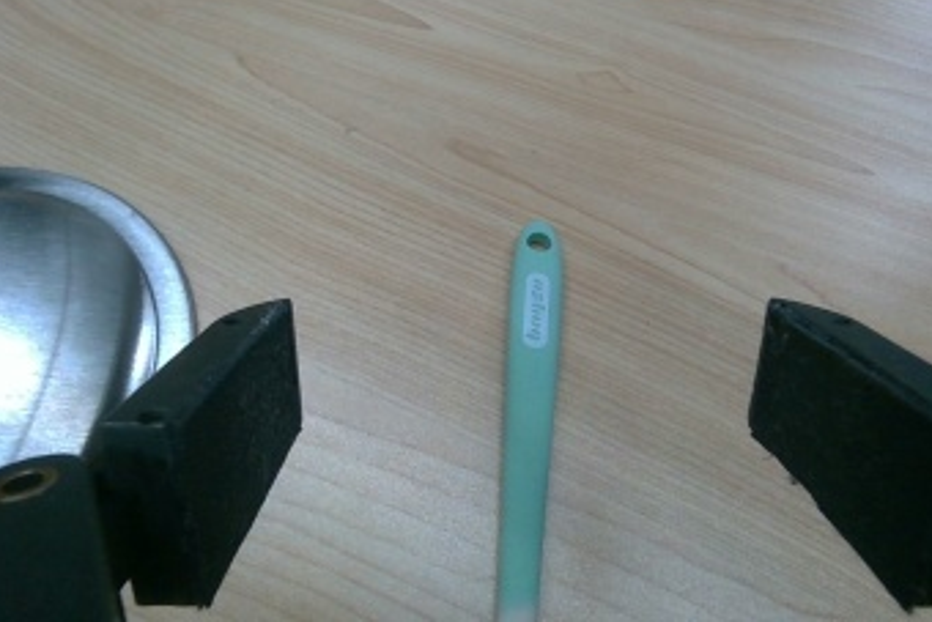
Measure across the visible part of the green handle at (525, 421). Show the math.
Actual span ~ 1.3 cm
Opposite edges: (502, 420), (551, 423)
Apparent span = sqrt((551 - 502)**2 + (423 - 420)**2) = 49 px
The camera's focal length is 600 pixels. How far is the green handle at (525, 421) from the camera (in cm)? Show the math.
Distance = focal length * actual span / apparent span = 600 * 1.3 / 49 = 15.9 cm
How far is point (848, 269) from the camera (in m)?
0.192
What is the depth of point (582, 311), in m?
0.178
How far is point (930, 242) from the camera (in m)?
0.200
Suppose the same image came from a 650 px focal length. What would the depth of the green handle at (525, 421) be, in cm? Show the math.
Distance = focal length * actual span / apparent span = 650 * 1.3 / 49 = 17.2 cm
